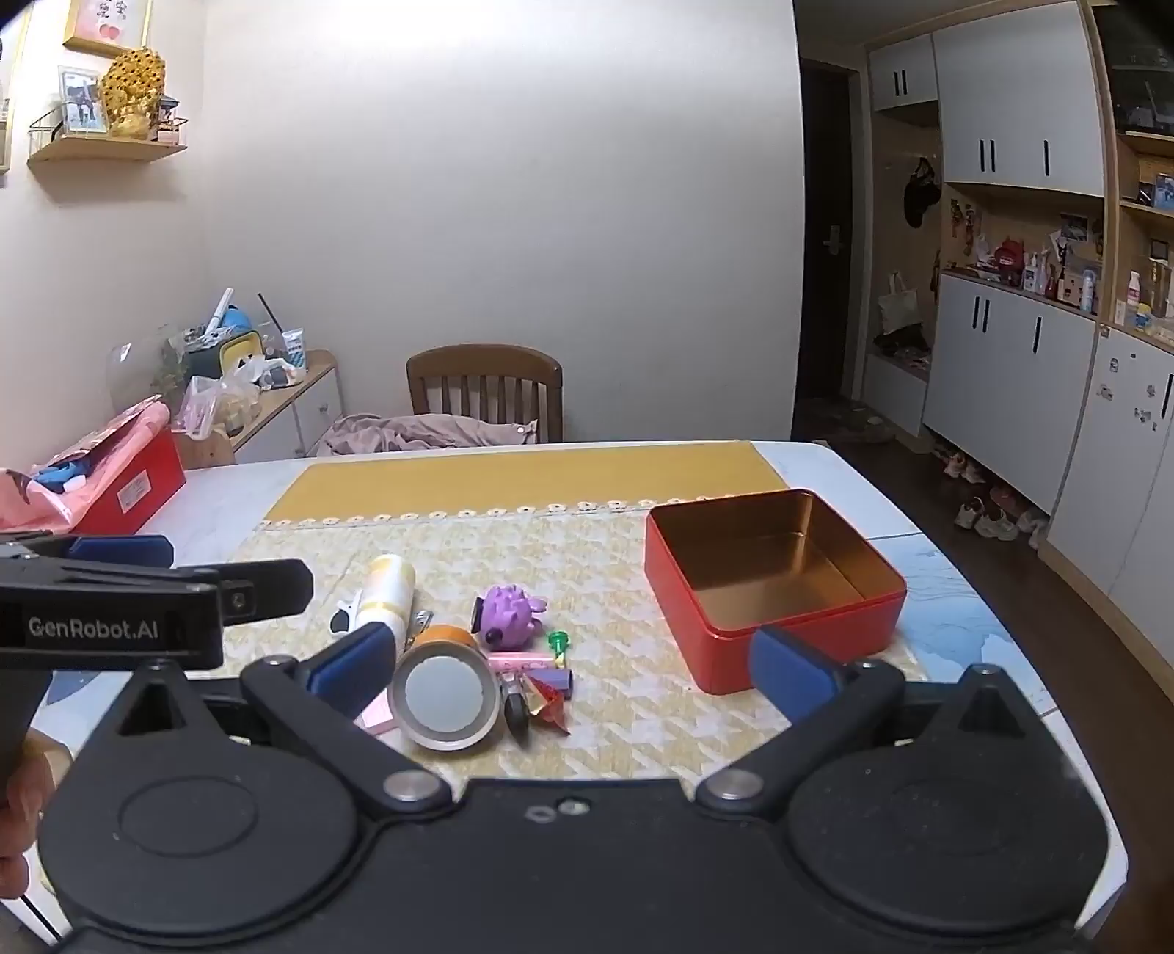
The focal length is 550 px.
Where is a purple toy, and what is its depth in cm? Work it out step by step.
Pixel: (511, 613)
Endpoints: (499, 651), (520, 585)
Apparent size = √((520 - 499)² + (651 - 585)²) = 69 px
Actual size ≈ 5.6 cm
Distance = focal length × actual size / apparent size = 550 × 5.6 / 69 = 44.6 cm
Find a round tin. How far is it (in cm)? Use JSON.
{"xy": [445, 698], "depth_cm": 34.2}
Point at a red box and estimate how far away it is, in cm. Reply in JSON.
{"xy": [125, 477], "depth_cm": 59.9}
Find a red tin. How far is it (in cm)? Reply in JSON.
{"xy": [771, 588], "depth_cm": 48.9}
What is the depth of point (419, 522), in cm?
62.3
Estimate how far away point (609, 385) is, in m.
1.46
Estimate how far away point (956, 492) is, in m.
2.12
